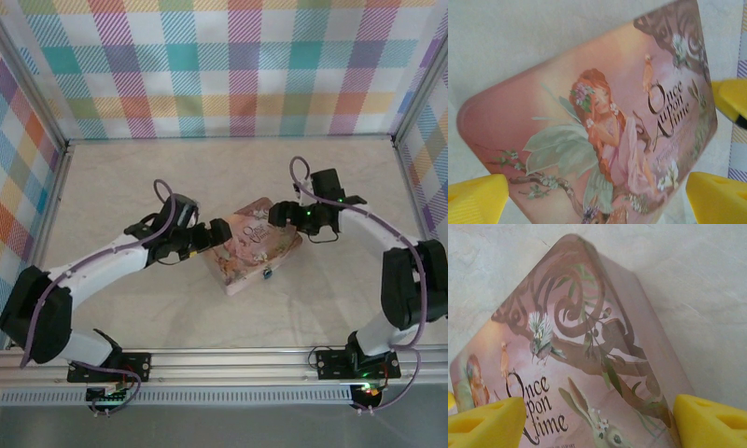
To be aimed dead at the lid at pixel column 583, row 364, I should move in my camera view up.
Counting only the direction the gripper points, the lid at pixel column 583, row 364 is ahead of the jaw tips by two centimetres.
